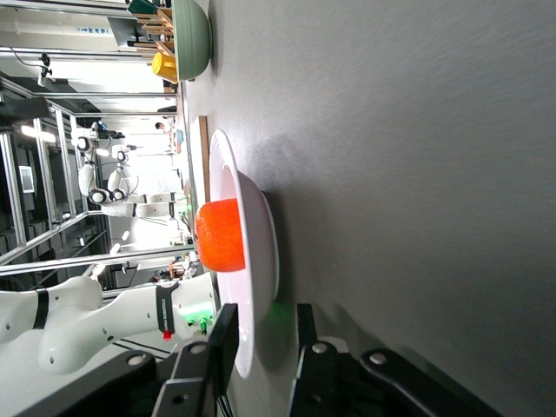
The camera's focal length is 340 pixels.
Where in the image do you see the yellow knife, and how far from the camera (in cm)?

can't see any yellow knife

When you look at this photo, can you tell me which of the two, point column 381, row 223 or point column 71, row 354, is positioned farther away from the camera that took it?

point column 71, row 354

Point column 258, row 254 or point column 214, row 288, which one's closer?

point column 258, row 254

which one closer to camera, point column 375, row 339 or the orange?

point column 375, row 339

